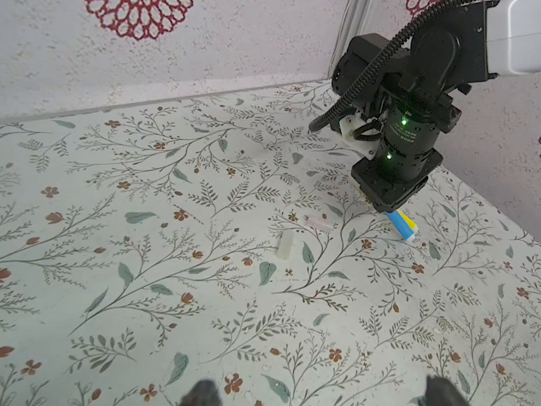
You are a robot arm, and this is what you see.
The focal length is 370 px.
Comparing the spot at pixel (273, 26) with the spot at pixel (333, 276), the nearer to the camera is the spot at pixel (333, 276).
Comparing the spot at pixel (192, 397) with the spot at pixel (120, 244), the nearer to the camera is the spot at pixel (192, 397).
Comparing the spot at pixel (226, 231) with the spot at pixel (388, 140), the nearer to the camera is the spot at pixel (388, 140).
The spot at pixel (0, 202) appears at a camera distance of 44.7 centimetres.
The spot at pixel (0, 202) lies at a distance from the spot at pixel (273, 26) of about 51.8 centimetres.
